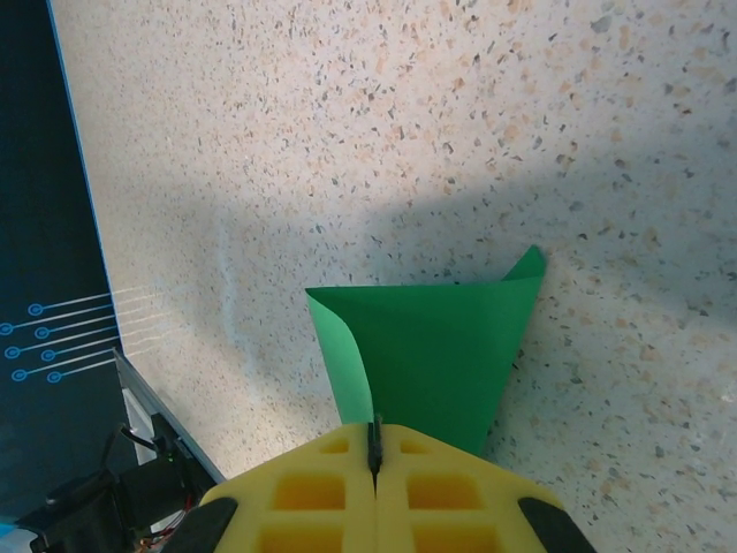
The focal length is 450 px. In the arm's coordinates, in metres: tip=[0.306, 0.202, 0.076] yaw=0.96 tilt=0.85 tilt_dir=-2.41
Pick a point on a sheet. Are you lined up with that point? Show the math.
Sheet: pixel (443, 346)
Where the gripper would land if lowered vertically: (544, 350)
Offset right in the picture ≈ -0.016 m
Offset up in the picture ≈ 0.005 m
Picture right, in the arm's axes = (cos(yaw), sin(yaw)) = (cos(0.96), sin(0.96)) = (0.574, 0.819)
Picture up, in the arm's axes = (-sin(yaw), cos(yaw)) = (-0.819, 0.574)
Move = offset right × picture right + offset up × picture up = -0.016 × (0.574, 0.819) + 0.005 × (-0.819, 0.574) = (-0.013, -0.010) m
Goal = tip + move = (0.306, 0.202) + (-0.013, -0.010) = (0.293, 0.192) m
Distance to move = √((-0.013)² + (-0.010)²) = 0.016 m
Lined up (within 0.02 m)? 0.016 < 0.02, so yes
